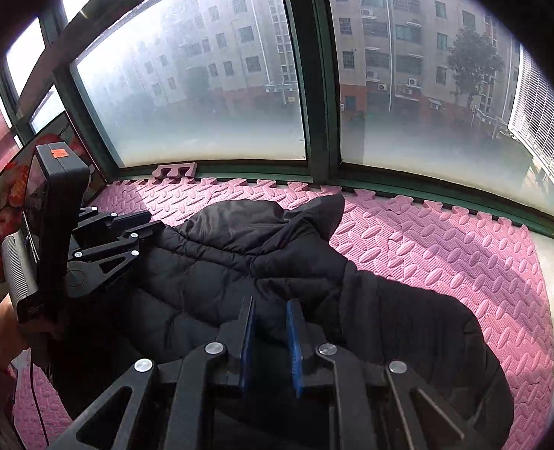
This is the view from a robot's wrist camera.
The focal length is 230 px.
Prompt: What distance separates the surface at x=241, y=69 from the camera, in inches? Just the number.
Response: 10.7

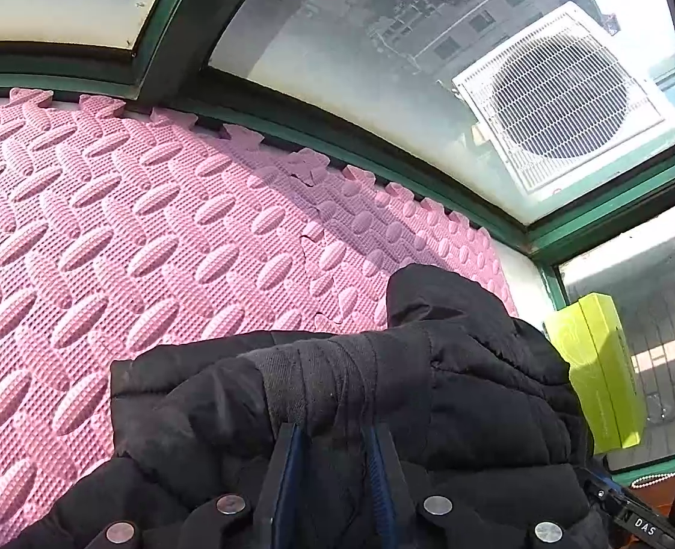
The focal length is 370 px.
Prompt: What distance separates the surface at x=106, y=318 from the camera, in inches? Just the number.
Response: 6.1

